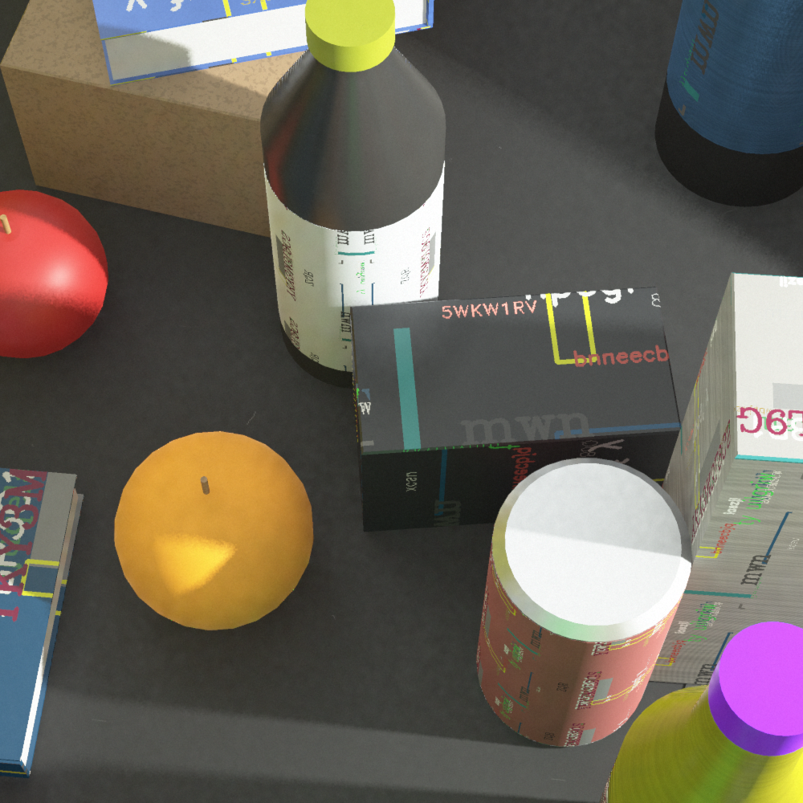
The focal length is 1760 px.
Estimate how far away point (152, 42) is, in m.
0.70
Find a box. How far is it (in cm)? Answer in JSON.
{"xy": [503, 397], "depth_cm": 66.1}
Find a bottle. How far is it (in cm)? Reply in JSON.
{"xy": [350, 181], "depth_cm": 61.7}
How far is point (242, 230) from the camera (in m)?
0.78
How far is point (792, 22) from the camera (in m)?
0.68
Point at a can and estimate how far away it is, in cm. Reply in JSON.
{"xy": [579, 598], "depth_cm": 57.0}
